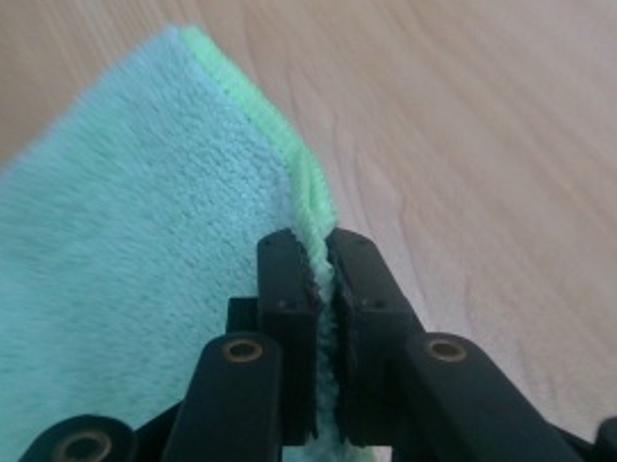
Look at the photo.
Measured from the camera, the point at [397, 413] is 0.074 m away.
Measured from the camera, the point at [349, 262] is 0.095 m away.
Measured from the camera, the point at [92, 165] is 0.152 m away.
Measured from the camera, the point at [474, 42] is 0.174 m away.
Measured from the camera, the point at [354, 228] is 0.146 m away.
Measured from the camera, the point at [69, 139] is 0.158 m away.
